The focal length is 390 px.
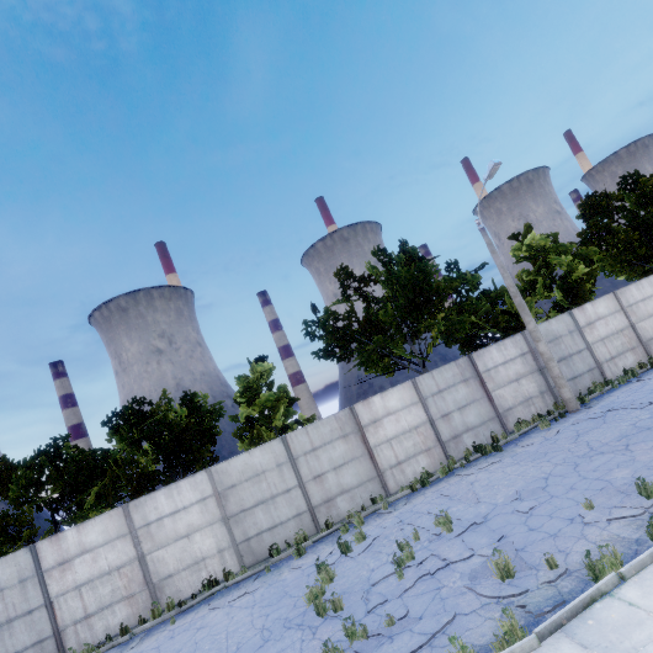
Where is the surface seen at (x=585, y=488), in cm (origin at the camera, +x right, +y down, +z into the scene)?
(611, 385, 906)

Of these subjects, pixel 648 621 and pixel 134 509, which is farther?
pixel 134 509

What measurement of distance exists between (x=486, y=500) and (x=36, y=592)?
1427cm

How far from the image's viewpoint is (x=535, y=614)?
571 centimetres

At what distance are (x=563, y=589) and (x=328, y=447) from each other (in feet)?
31.5

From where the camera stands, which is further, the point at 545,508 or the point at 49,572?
the point at 49,572

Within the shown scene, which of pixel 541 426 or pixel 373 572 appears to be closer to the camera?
pixel 373 572

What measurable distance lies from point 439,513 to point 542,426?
6.68 meters

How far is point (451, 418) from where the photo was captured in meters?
16.2

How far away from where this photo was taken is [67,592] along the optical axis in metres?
12.6

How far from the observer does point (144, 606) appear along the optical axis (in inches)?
503

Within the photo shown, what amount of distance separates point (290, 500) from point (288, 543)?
1445mm

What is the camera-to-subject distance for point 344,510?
14.5 meters

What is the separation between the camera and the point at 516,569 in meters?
7.08

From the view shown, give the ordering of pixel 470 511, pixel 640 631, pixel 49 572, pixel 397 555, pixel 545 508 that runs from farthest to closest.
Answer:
pixel 49 572, pixel 470 511, pixel 397 555, pixel 545 508, pixel 640 631

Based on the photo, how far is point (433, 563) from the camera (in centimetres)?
853

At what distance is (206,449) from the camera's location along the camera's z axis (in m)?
18.6

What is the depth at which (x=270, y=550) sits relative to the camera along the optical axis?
13.6 m

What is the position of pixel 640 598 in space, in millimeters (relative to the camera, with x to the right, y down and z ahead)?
(4384, 3815, 5312)

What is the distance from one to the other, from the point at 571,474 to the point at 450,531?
3.57 m

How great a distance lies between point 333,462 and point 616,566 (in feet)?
32.8

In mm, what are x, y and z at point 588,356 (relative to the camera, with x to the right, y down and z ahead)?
(12134, 1463, 18034)

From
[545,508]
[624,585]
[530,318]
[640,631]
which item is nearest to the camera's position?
[640,631]
